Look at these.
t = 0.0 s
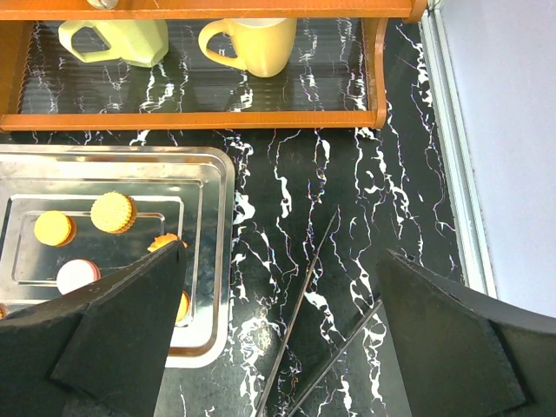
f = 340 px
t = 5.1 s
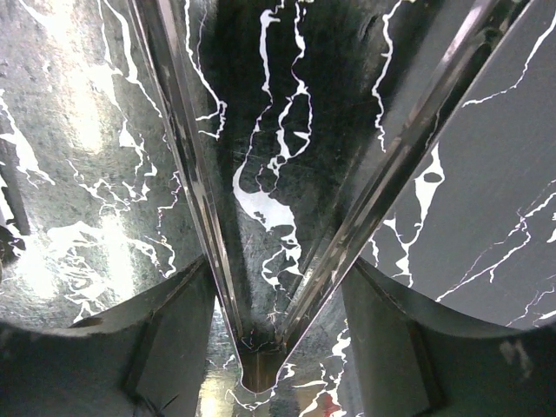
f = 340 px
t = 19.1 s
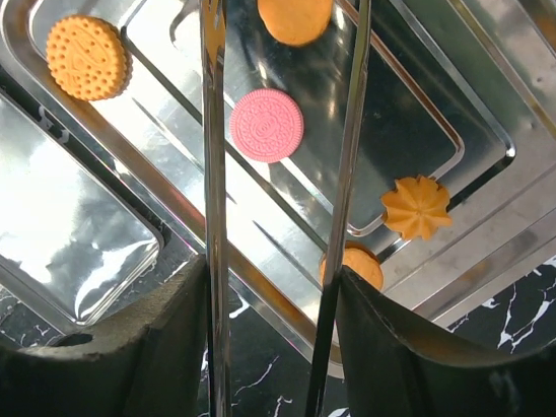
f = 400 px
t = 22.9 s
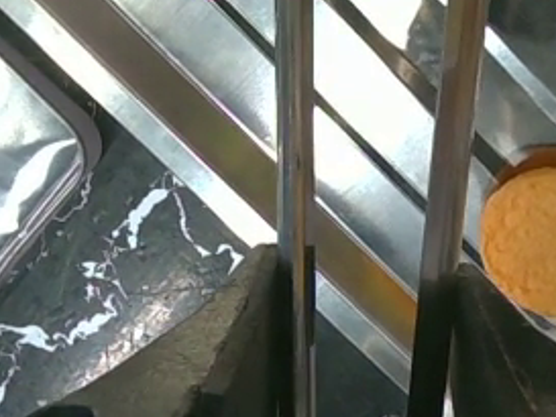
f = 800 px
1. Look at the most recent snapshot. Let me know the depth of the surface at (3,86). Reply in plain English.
Looking through the camera, the surface at (3,86) is about 23.9 centimetres away.
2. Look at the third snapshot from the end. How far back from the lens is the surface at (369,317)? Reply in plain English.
The surface at (369,317) has a depth from the camera of 9.9 centimetres.
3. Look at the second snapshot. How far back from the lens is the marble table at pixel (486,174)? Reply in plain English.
Measured from the camera, the marble table at pixel (486,174) is 12.8 centimetres away.
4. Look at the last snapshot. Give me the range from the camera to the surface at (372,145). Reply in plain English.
Along the camera's viewing axis, the surface at (372,145) is 21.1 centimetres out.
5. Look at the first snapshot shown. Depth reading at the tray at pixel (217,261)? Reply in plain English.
The range from the camera to the tray at pixel (217,261) is 40.6 centimetres.
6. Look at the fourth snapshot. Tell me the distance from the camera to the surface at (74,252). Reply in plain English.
The surface at (74,252) sits 26.4 centimetres from the camera.
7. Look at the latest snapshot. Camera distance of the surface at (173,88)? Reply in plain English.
The range from the camera to the surface at (173,88) is 21.9 centimetres.
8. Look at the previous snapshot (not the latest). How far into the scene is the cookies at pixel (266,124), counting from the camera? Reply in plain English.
The cookies at pixel (266,124) appear at a camera distance of 24.2 centimetres.
